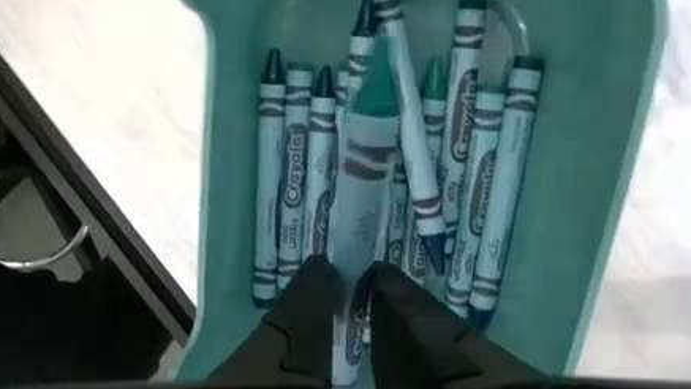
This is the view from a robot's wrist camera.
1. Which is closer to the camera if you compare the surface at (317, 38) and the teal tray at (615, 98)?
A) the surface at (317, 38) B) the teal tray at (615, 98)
B)
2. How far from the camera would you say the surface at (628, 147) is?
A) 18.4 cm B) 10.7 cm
B)
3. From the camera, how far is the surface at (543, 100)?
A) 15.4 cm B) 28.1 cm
A)
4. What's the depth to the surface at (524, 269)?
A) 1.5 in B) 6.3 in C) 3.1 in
B)
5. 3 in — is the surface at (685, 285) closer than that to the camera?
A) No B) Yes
A)
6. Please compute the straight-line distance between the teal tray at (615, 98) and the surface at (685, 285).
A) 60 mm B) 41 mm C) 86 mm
C)
